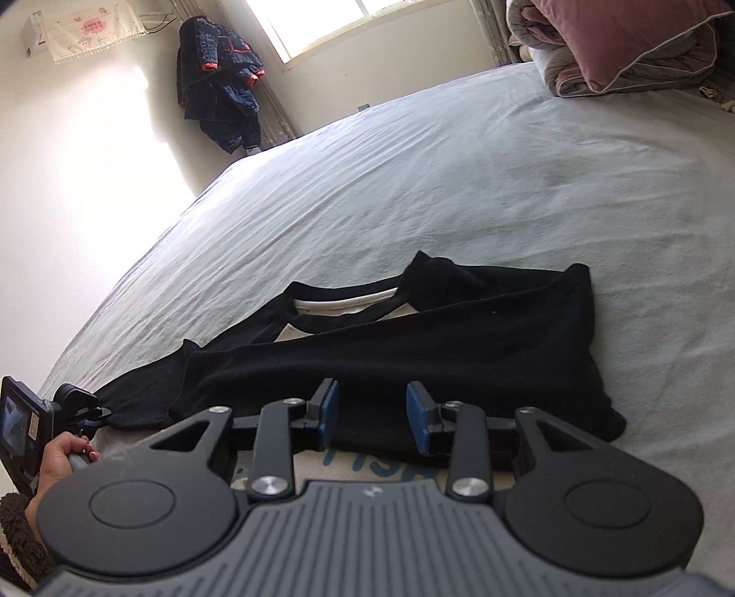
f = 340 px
(1) Guess how far the grey bed sheet at column 459, row 183 is from the lens. Measure in centimetres.
Solution: about 40.8 centimetres
(2) Determine whether the neckline at column 349, row 298 or the black long-sleeved garment at column 441, row 349 is closer to the camera.
Solution: the black long-sleeved garment
(3) Looking at this photo, is the surface at column 654, row 300 or the surface at column 217, row 132 farther from where the picture was taken?
Solution: the surface at column 217, row 132
(4) From the camera's point of view, is the surface at column 643, row 381 or the surface at column 517, row 336 farther away?
Solution: the surface at column 517, row 336
